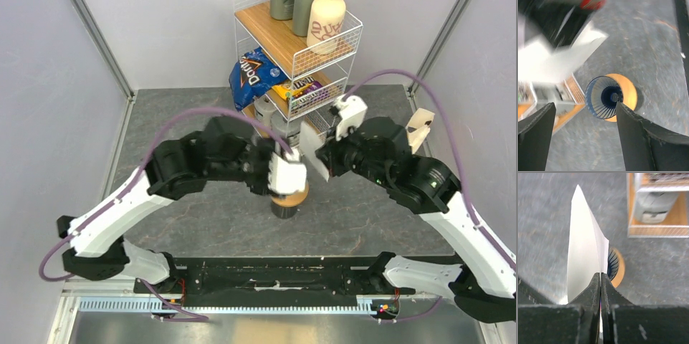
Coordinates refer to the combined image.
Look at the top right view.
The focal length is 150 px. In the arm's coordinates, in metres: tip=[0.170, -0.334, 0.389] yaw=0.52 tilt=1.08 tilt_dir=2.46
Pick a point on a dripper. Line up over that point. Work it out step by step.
Dripper: at (604, 96)
Going straight down, the gripper lands at: (657, 101)
Error right in the picture ≈ -0.102 m
Error up in the picture ≈ 0.012 m
Picture right, in the arm's axes = (cos(yaw), sin(yaw)) = (cos(0.52), sin(0.52)) = (0.868, 0.497)
Picture up, in the arm's axes = (-sin(yaw), cos(yaw)) = (-0.497, 0.868)
Move = error right × picture right + error up × picture up = -0.102 × (0.868, 0.497) + 0.012 × (-0.497, 0.868) = (-0.094, -0.040) m
Target = tip + move = (0.170, -0.334) + (-0.094, -0.040) = (0.076, -0.374) m
Distance to move = √((-0.094)² + (-0.040)²) = 0.102 m
Lined up before the move (within 0.02 m)? 0.102 ≥ 0.02, so no
